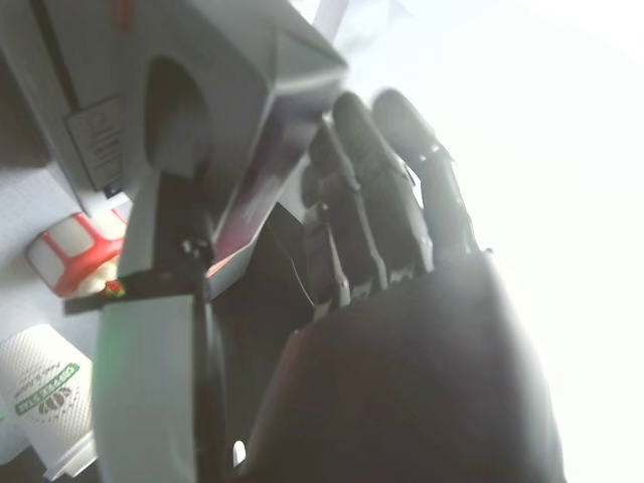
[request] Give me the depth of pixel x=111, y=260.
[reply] 21.0 centimetres.
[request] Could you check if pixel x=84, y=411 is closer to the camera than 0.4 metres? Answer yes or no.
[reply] Yes.
